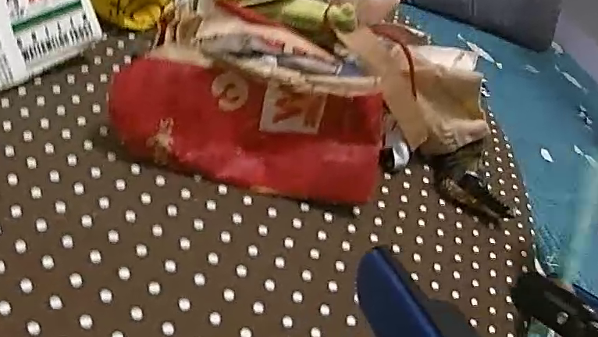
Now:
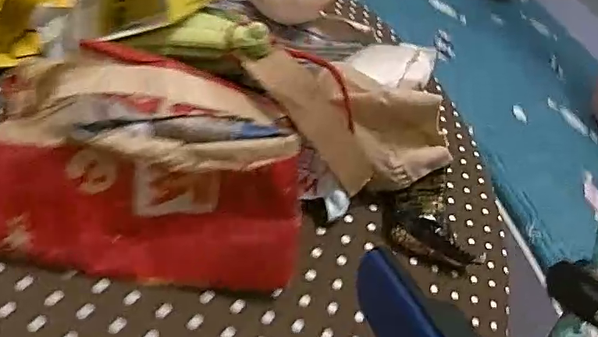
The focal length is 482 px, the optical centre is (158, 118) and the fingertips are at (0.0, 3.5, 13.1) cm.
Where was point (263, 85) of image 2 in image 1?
[350, 53]
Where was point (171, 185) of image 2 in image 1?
[290, 106]
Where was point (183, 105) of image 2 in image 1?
[299, 49]
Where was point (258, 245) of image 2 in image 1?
[348, 166]
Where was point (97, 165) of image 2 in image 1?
[234, 86]
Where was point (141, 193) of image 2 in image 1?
[267, 111]
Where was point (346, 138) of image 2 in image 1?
[410, 102]
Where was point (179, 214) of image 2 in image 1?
[291, 133]
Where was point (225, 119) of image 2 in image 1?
[329, 63]
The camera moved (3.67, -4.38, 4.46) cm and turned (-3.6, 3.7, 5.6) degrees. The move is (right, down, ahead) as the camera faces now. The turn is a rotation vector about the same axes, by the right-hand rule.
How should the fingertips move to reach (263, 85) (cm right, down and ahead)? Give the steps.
In image 1: (350, 53)
Lens distortion: too large to triangulate
Estimated depth ≈ 18.5 cm
Right of the camera = (x − centre x) × depth ÷ focal length = (263 − 158) × 18.5 ÷ 482 = 4.0 cm
Down from the camera = (y − centre y) × depth ÷ focal length = (85 − 118) × 18.5 ÷ 482 = -1.3 cm
From the fingertips = (right, down, depth) − fingertips = (4.0, -1.3, 18.5) − (0.0, 3.5, 13.1) = (4.0, -4.8, 5.4) cm
Would closing now pinch that exact spot? no
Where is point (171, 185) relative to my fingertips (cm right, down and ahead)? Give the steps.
In image 1: (290, 106)
Lens distortion: small
Without the rotation = (290, 106) rotated by (3.6, -3.7, -5.6) degrees = (254, 65)
Parallax in y = 65 − 185 = -120 px
Pixels from centre = 65 − 118 = -53 px
Depth = (focal length × move down − pixels from centre × move ahead) ÷ parallax = (482 × (-4.38) − (-53) × 4.46) ÷ (-120) = (-2111.16 − (-236.38)) ÷ (-120) = -1874.78 ÷ (-120) = 15.6 cm
Right of the camera = (x − centre x) × depth ÷ focal length = (171 − 158) × 15.6 ÷ 482 = 0.4 cm
Down from the camera = (y − centre y) × depth ÷ focal length = (185 − 118) × 15.6 ÷ 482 = 2.2 cm
From the fingertips = (right, down, depth) − fingertips = (0.4, 2.2, 15.6) − (0.0, 3.5, 13.1) = (0.4, -1.3, 2.5) cm
Would closing now pinch that exact spot? no
